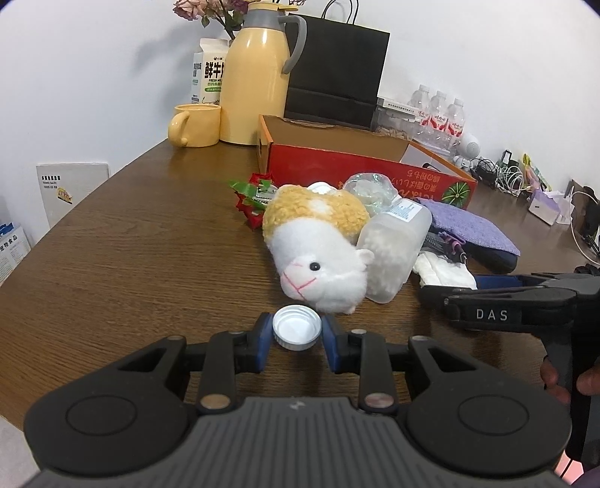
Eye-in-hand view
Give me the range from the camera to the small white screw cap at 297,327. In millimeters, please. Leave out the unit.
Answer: 134
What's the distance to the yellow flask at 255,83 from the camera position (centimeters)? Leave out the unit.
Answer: 46.0
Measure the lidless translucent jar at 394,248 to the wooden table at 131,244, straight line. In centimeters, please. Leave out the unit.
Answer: 22.4
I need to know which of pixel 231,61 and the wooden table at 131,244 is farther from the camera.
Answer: pixel 231,61
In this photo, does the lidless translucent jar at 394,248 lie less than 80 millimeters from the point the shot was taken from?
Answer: no
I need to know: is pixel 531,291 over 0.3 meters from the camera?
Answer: no
